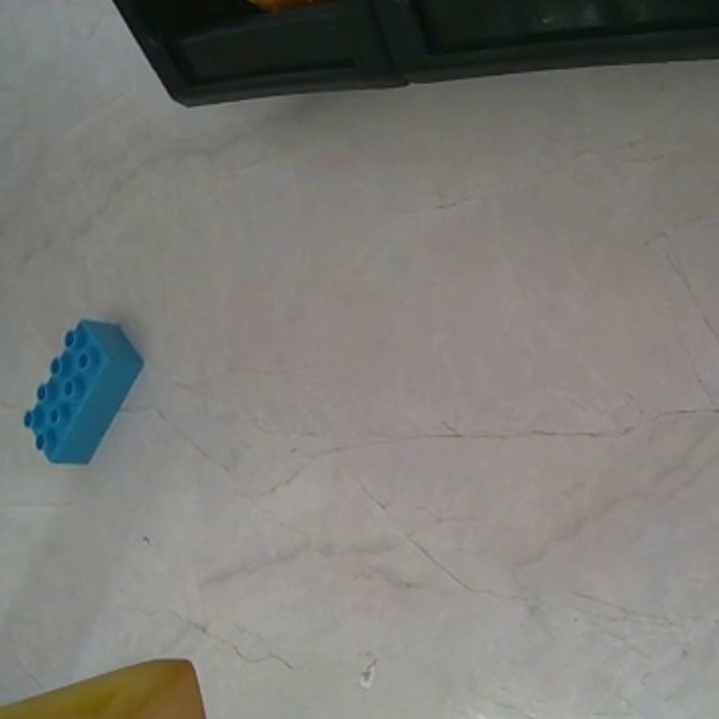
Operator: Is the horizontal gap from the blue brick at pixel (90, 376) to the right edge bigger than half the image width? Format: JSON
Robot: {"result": "yes"}
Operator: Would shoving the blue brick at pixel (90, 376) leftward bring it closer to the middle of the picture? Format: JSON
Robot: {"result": "no"}
